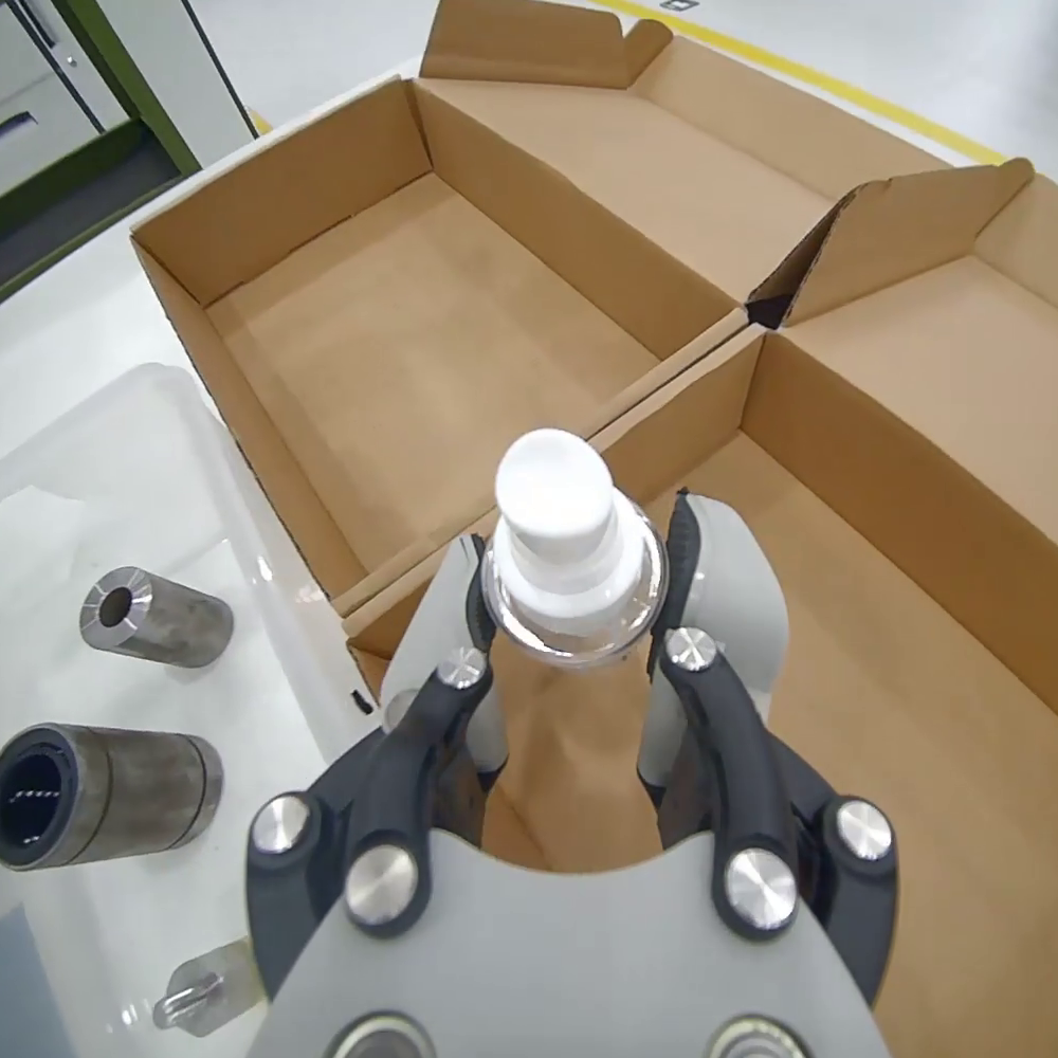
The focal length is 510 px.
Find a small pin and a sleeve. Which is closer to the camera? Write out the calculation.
Small pin: pixel (197, 996), depth: about 15.7 cm
Sleeve: pixel (154, 618), depth: about 21.7 cm
Depths: 15.7 < 21.7
Closer: small pin
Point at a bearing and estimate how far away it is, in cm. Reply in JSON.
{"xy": [99, 779], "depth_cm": 17.5}
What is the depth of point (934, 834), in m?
0.191
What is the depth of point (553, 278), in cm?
32.5
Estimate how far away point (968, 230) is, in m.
0.266
